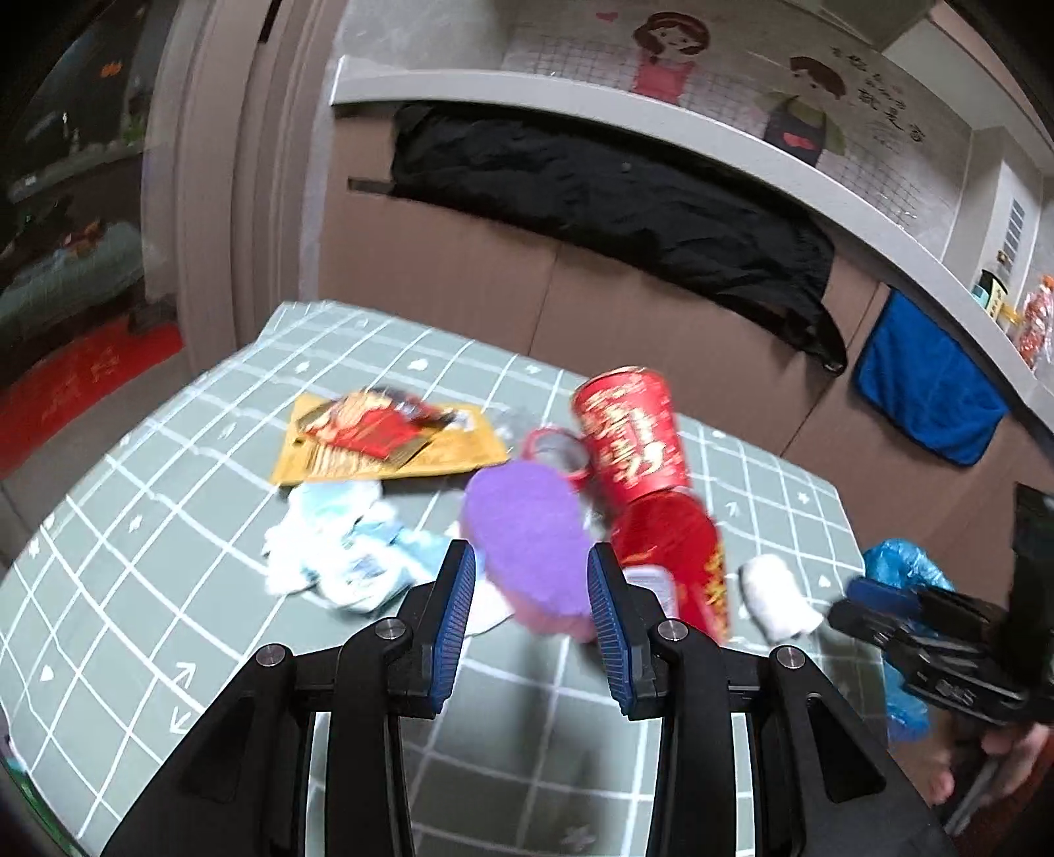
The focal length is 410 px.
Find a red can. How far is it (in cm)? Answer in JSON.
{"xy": [624, 409], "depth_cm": 23.6}
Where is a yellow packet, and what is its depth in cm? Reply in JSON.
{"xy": [462, 447], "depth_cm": 24.5}
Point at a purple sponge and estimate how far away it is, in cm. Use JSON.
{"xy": [521, 513], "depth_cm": 20.7}
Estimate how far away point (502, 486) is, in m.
0.218
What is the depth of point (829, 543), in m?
0.286
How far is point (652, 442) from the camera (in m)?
0.228
